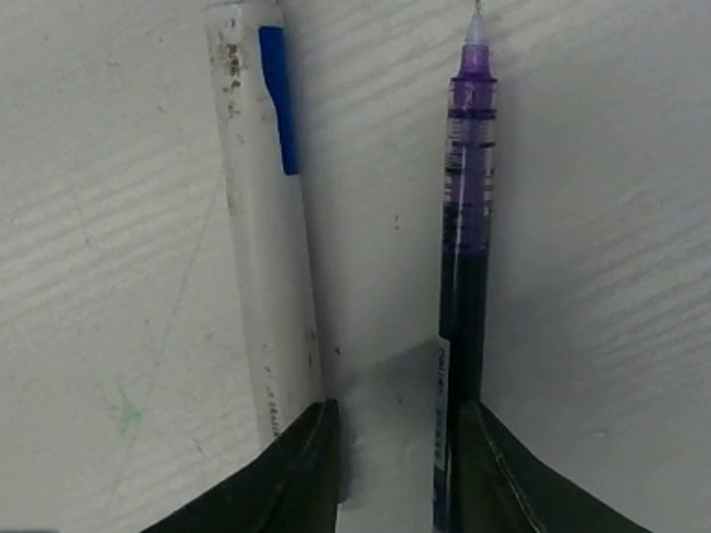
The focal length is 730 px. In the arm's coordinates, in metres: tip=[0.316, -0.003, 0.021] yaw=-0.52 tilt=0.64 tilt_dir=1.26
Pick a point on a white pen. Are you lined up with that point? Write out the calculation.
White pen: pixel (243, 15)
Going straight down, the gripper lands at: (404, 370)
Error right in the image ≈ -0.029 m
Error up in the image ≈ 0.073 m
Image right, in the arm's axes = (cos(yaw), sin(yaw)) = (cos(-0.52), sin(-0.52)) = (0.868, -0.497)
Image up, in the arm's axes = (-sin(yaw), cos(yaw)) = (0.497, 0.868)
Move = error right · image right + error up · image up = -0.029 · (0.868, -0.497) + 0.073 · (0.497, 0.868) = (0.011, 0.078) m
New position = tip + move = (0.316, -0.003) + (0.011, 0.078) = (0.327, 0.075) m
Length of the move = √(0.011² + 0.078²) = 0.079 m
Lined up (within 0.02 m)? 0.079 ≥ 0.02, so no
